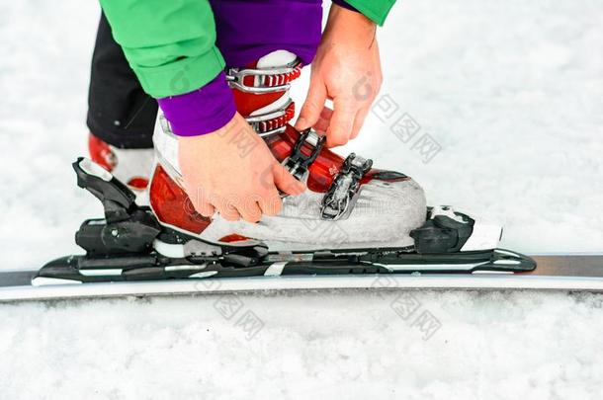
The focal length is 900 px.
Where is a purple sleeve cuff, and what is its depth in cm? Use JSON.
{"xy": [200, 109], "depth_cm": 85.4}
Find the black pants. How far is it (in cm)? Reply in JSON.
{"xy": [118, 97], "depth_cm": 121.6}
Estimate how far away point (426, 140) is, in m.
1.357
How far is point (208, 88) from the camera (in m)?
0.849
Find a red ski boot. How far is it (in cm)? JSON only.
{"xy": [324, 173], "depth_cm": 106.3}
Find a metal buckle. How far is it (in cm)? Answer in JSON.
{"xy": [261, 78], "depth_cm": 98.7}
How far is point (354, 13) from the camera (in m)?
0.985
